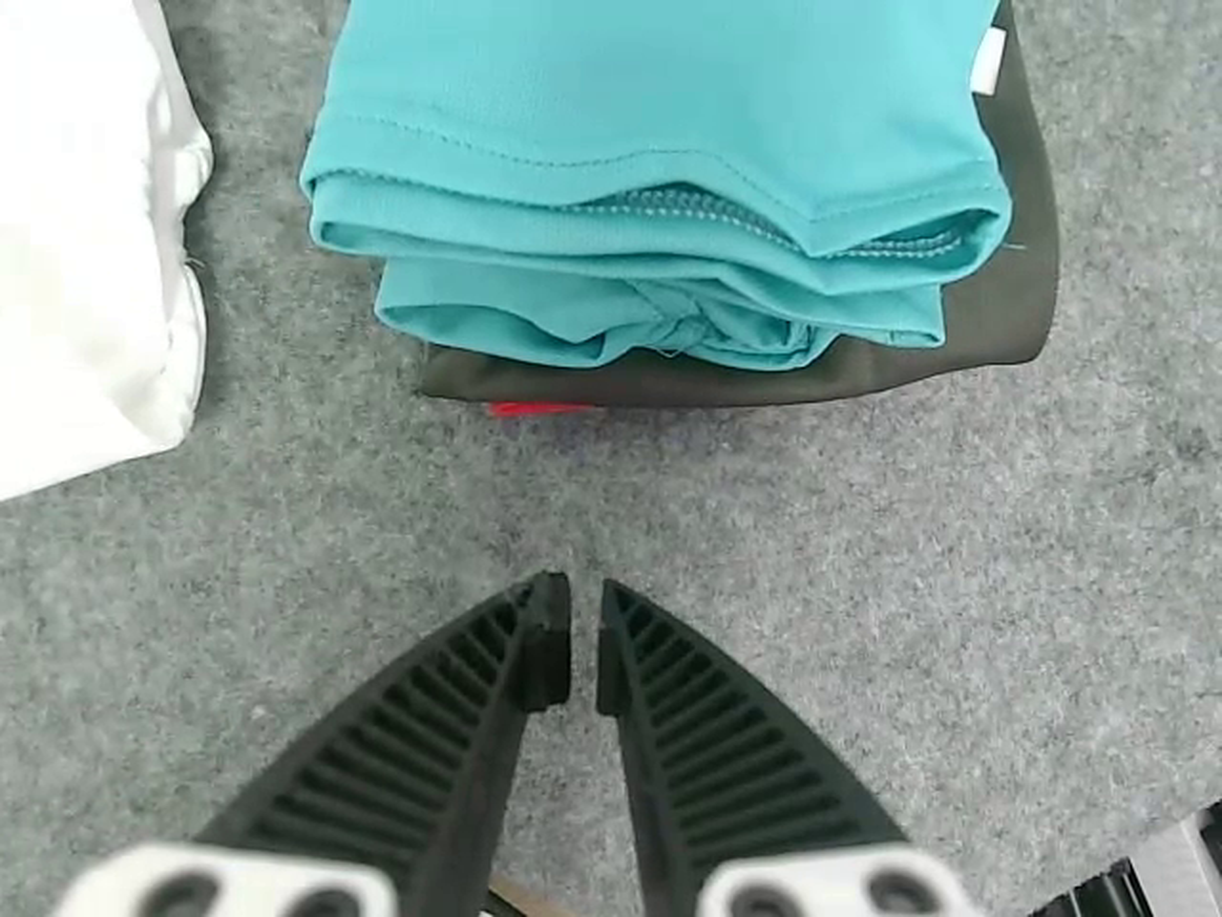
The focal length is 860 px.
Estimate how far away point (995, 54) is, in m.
0.20
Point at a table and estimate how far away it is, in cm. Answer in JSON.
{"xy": [802, 518], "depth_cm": 24.4}
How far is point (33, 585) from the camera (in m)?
0.20
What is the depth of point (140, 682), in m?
0.20
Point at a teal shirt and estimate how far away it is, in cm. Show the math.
Pixel: (650, 113)
Endpoints: (302, 185), (1003, 185)
Span in pixels = 1003 − 302 = 701 px
Actual span ≈ 14.3 cm
Depth = focal length × actual span ÷ span in pixels = 860 × 14.3 ÷ 701 = 17.5 cm
